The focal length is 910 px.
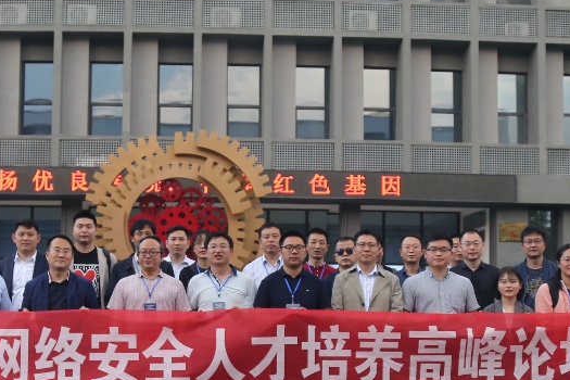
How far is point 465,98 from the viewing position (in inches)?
1057

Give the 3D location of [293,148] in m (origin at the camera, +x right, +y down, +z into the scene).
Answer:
(0.21, -1.12, 25.49)

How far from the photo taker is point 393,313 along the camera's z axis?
8.31 metres

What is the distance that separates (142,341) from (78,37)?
62.9 feet

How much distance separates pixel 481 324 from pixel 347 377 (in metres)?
1.32

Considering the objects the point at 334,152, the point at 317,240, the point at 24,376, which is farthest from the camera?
the point at 334,152

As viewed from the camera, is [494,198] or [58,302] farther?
[494,198]

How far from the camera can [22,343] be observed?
26.1ft

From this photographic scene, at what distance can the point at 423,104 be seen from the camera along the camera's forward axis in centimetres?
2657

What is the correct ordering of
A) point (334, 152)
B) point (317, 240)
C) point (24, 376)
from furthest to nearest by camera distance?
point (334, 152)
point (317, 240)
point (24, 376)

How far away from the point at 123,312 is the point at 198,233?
3723mm

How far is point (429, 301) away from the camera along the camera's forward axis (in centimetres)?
845

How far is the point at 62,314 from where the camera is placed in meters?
8.02

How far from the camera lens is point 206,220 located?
39.7 feet

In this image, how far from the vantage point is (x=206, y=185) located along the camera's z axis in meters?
12.1

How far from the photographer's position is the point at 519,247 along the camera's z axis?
2619cm

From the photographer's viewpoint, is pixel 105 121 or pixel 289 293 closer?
pixel 289 293

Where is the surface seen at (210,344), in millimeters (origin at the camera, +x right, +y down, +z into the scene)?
(-672, 1386, 8026)

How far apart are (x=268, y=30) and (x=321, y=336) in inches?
732

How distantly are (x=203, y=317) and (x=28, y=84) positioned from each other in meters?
19.3

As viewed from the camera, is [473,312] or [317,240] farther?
[317,240]

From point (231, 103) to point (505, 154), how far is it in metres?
7.84

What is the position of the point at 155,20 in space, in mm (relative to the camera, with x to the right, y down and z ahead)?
(-3624, -4689, 25703)
